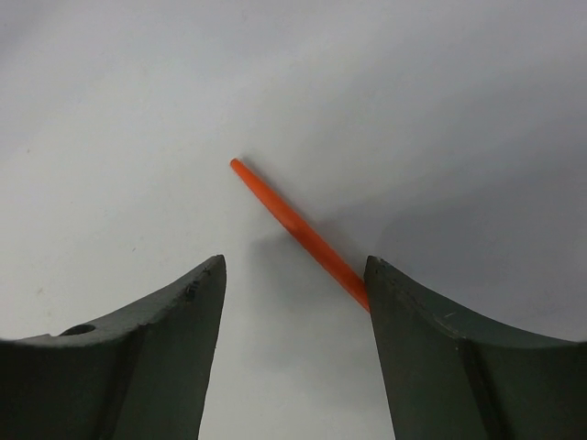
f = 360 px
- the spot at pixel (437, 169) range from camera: 153 millimeters.
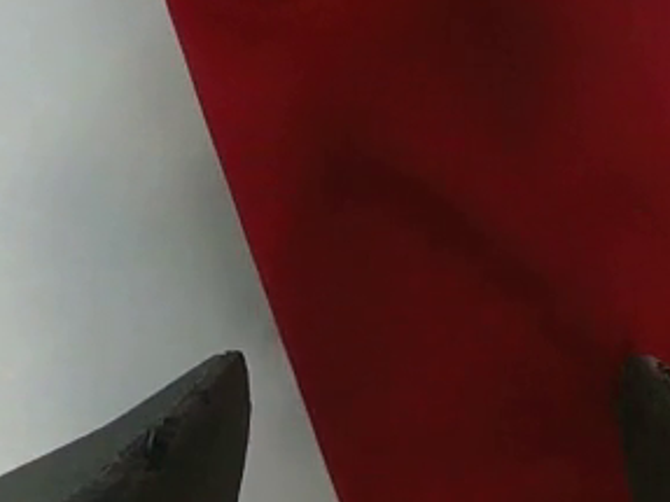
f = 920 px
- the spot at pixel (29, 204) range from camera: 161 millimeters.
